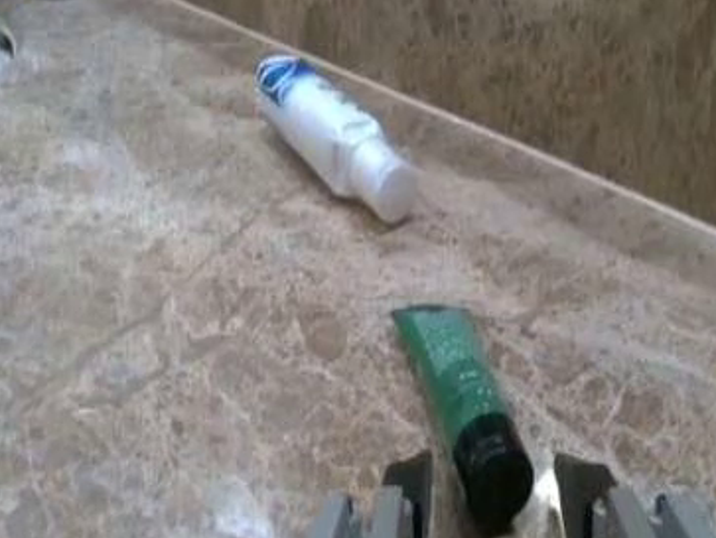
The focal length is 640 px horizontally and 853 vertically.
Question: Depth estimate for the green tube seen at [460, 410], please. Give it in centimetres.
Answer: It's about 21.8 cm away.

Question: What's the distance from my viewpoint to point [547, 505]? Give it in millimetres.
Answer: Point [547, 505] sits about 217 mm away.

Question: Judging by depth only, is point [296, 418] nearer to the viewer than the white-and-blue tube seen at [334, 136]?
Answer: Yes.

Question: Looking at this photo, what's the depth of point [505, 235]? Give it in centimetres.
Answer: Maybe 34.1 cm.

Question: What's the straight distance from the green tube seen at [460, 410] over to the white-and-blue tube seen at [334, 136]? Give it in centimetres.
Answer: Roughly 17.8 cm in a straight line.

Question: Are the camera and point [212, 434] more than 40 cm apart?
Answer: No.

